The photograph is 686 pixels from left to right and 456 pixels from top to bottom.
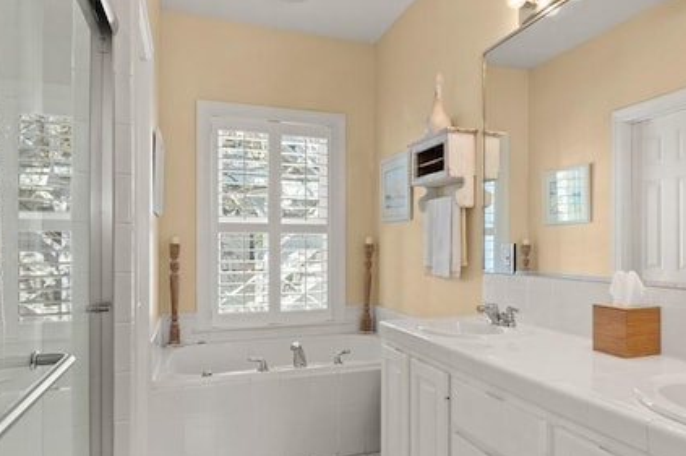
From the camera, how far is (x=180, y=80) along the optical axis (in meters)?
3.77

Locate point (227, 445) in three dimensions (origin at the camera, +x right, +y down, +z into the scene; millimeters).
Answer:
(-581, 1115, 2734)

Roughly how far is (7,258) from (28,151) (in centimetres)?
25

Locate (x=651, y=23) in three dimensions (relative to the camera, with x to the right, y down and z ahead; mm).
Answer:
(978, -648, 1624)

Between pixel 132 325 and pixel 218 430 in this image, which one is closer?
pixel 132 325

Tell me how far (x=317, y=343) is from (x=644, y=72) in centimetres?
278

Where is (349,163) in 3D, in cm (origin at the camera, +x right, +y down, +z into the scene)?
(6, -48, 408)

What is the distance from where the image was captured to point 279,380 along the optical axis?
9.27ft

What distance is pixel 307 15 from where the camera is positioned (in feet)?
12.2

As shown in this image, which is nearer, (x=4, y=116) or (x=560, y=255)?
(x=4, y=116)

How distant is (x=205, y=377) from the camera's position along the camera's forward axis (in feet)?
9.23

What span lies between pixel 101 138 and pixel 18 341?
825 millimetres

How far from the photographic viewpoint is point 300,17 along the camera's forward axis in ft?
12.3

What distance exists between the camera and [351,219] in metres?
4.06

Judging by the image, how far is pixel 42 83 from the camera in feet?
4.25

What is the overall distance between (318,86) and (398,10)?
0.81m

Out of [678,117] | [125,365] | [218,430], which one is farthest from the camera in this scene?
[218,430]

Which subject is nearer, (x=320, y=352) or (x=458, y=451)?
(x=458, y=451)

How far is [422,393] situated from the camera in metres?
1.87

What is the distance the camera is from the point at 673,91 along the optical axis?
1518 mm

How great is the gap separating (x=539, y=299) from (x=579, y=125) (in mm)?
695

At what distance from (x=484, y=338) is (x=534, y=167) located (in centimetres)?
79

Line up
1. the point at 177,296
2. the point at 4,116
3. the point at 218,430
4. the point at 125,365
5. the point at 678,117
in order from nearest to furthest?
the point at 4,116 → the point at 678,117 → the point at 125,365 → the point at 218,430 → the point at 177,296
